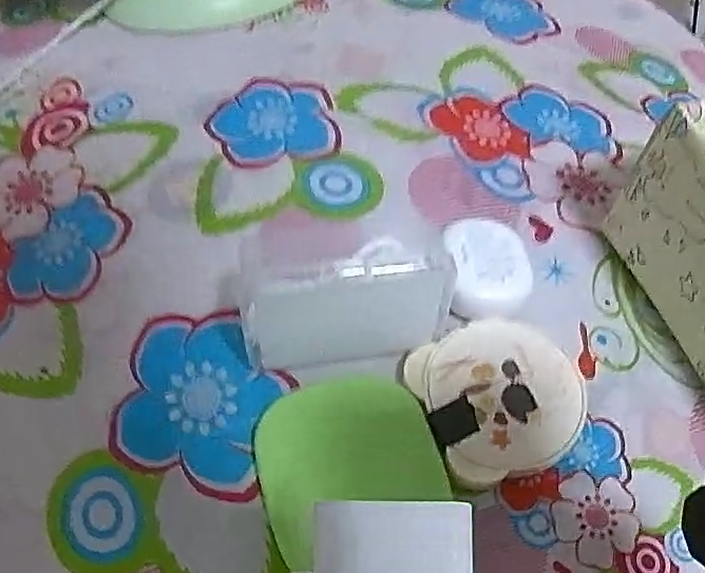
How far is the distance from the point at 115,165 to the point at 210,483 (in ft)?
0.663

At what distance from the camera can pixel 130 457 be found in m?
0.257

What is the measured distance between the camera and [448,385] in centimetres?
27.4

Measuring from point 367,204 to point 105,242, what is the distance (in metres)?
0.139

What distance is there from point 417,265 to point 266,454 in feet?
0.318

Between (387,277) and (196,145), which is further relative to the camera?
(196,145)

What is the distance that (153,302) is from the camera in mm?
303

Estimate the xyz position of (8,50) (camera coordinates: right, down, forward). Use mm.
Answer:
(-265, -199, 437)

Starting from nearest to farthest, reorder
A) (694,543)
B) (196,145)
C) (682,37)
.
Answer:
(694,543) → (196,145) → (682,37)

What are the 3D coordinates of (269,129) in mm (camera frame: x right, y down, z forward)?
(-49, -94, 375)

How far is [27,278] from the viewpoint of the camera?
12.23 inches

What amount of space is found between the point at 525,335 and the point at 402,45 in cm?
24.4

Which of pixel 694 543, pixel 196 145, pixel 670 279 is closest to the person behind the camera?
pixel 694 543

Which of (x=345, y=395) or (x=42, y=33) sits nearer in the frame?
(x=345, y=395)

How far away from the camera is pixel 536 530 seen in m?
0.246

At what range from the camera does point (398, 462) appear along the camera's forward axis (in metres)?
0.255

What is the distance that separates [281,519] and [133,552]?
63mm

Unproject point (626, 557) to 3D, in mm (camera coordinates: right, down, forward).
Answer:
(117, 111, 239)

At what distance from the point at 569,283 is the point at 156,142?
0.245 metres

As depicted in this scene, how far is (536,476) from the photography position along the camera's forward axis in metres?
0.261

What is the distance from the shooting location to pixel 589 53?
0.450 m

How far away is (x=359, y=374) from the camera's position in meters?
0.285
